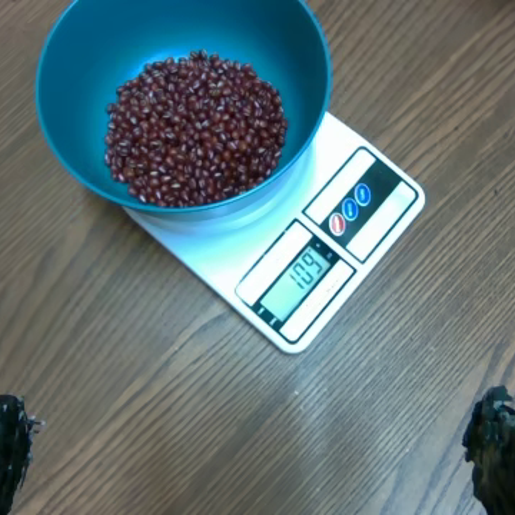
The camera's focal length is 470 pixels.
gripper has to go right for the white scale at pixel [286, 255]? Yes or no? yes
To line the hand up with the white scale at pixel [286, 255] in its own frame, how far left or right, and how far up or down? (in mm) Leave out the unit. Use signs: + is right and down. [22, 65]
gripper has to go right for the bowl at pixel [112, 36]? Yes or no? no
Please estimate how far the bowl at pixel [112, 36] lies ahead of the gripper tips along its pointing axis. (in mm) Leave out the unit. 264
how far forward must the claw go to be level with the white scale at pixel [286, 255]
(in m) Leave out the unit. 0.214
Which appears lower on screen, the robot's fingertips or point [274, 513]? point [274, 513]
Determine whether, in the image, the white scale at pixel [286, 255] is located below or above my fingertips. above
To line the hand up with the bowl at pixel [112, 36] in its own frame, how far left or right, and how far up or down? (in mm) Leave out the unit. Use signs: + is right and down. [-93, -70]
